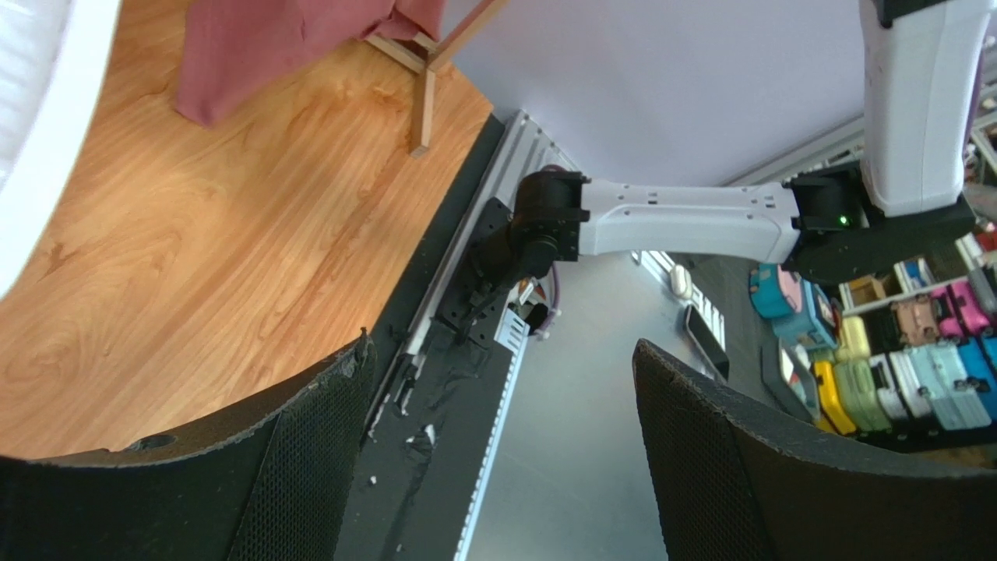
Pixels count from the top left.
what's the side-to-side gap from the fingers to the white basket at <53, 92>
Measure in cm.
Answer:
19.6 cm to the left
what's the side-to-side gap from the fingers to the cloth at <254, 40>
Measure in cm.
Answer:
20.9 cm to the left
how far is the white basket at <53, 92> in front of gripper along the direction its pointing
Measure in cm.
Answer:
12.1 cm
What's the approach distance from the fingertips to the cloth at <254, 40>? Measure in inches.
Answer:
13.3 in
